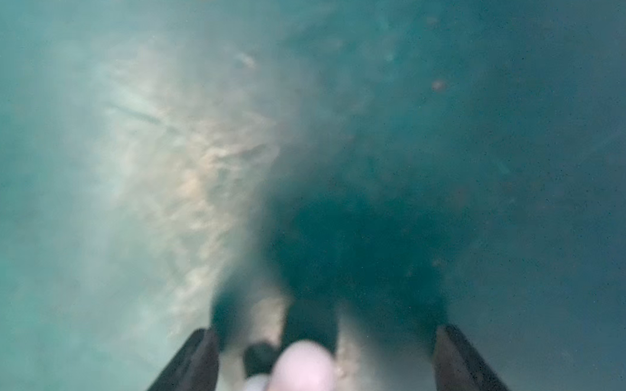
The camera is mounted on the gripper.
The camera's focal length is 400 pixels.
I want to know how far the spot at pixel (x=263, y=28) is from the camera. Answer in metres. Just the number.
0.082

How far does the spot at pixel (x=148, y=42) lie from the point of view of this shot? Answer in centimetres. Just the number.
8.4

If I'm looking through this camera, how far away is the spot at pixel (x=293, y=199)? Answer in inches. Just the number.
3.7

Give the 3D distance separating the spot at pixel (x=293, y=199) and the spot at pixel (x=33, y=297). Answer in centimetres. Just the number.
7.0

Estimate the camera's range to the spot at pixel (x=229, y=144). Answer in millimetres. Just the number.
91

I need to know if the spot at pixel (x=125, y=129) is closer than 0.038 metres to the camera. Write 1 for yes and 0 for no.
0

